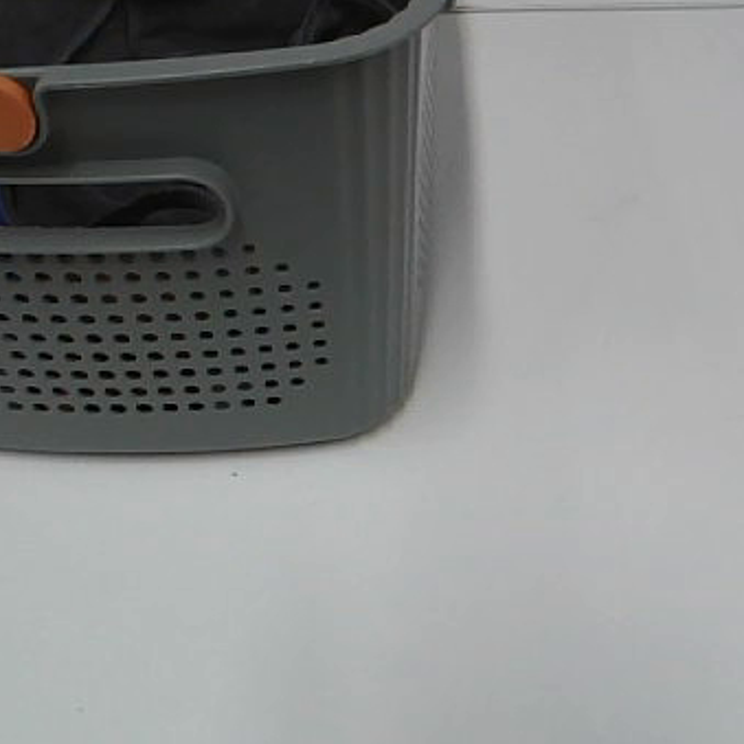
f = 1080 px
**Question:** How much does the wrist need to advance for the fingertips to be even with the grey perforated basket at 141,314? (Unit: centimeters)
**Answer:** Approx. 25.3 centimeters.

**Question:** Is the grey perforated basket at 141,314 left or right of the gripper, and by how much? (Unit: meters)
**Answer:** Left by 0.083 meters.

